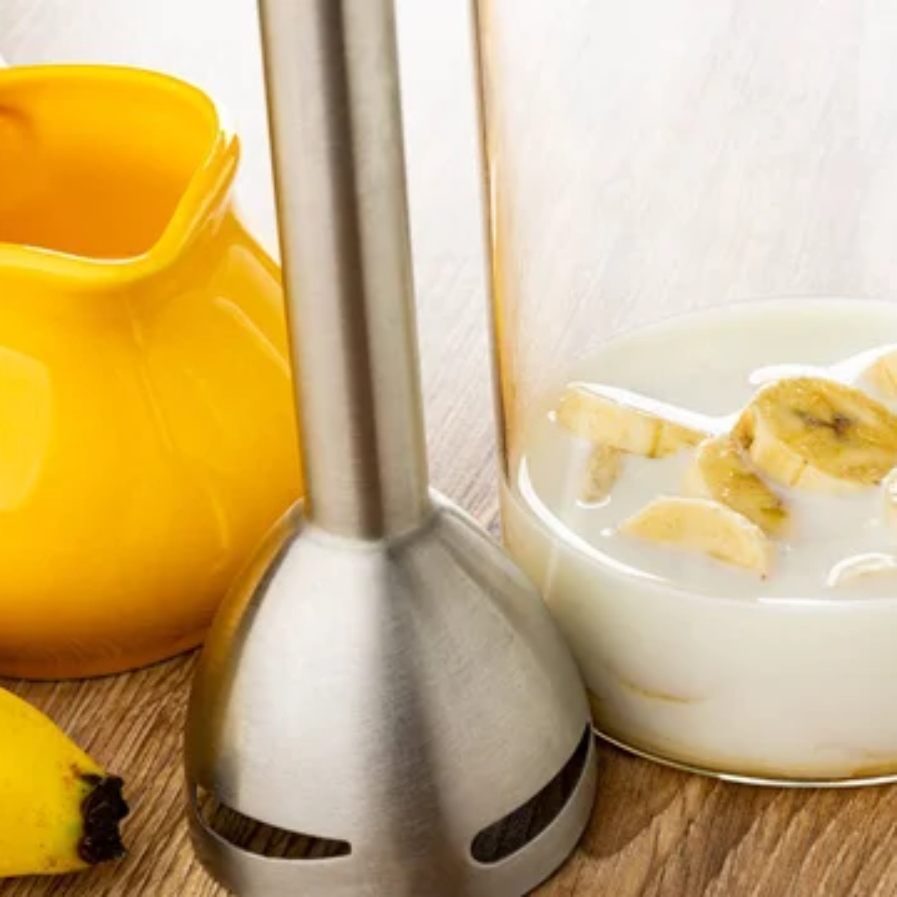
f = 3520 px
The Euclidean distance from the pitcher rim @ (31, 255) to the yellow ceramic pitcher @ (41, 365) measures 19 mm.
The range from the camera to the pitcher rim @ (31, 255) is 558 mm.
